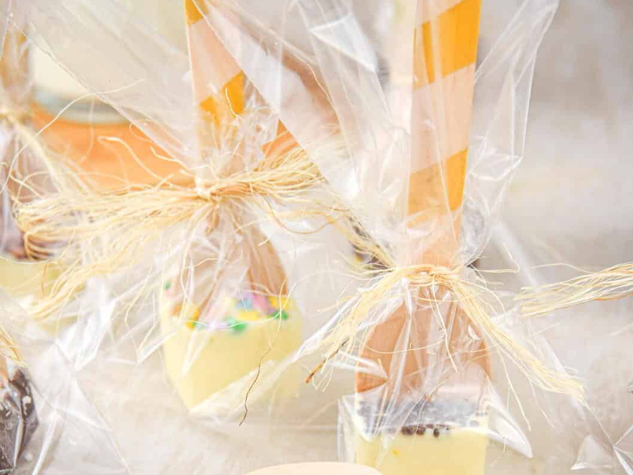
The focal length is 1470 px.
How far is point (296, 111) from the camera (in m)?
0.334
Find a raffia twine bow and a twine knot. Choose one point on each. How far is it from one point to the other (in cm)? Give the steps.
Raffia twine bow: at (155, 212), depth ≈ 35.7 cm
Twine knot: at (462, 300), depth ≈ 32.5 cm
Gap in the image plane ≈ 7.6 cm
Depth gap = 35.7 - 32.5 = 3.2 cm
Straight-line distance = √(gap in the image plane² + depth gap²) = √(7.6² + 3.2²) = 8.2 cm
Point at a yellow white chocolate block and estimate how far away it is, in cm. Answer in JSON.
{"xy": [423, 456], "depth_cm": 32.6}
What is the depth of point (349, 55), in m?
0.320
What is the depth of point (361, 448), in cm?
32.9
